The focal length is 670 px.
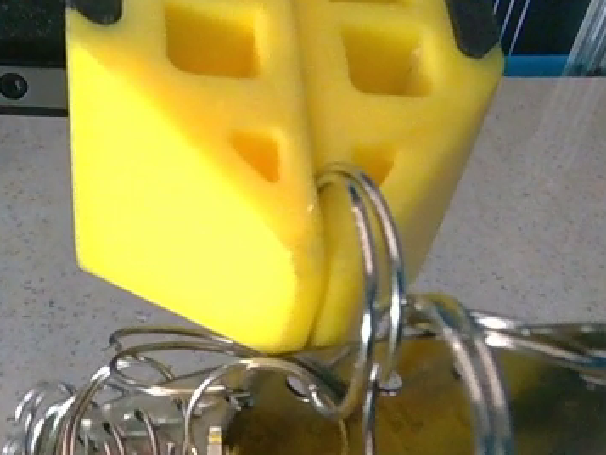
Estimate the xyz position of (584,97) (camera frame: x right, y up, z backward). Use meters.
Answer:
(0.288, 0.132, -0.745)

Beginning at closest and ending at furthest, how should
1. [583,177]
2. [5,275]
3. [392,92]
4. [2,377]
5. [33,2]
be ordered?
[392,92] → [33,2] → [2,377] → [5,275] → [583,177]

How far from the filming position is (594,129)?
681mm

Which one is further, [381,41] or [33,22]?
[33,22]

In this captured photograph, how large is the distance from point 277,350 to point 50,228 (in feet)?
1.342

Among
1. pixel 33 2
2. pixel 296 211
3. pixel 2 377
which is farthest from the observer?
pixel 2 377

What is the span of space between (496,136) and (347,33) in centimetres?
59.3

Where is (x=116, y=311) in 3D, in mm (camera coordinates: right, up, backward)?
(-111, -50, -383)

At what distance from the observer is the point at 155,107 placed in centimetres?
6.6

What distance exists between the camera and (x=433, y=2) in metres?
0.085

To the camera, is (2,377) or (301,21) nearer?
(301,21)

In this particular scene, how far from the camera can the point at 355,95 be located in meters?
0.074

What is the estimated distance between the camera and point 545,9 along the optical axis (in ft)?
2.714

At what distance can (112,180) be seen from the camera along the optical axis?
7.3cm

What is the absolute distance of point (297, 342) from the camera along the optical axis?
68 mm

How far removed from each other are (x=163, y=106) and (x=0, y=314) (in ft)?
1.143

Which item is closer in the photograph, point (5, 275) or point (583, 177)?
point (5, 275)

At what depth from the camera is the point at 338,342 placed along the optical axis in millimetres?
69

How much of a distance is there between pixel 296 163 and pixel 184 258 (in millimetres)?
16

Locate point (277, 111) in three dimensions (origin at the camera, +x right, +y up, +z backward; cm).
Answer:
(-0.3, 1.2, -6.9)

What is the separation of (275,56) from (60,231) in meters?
0.401

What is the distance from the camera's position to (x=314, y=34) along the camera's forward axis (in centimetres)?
7.7
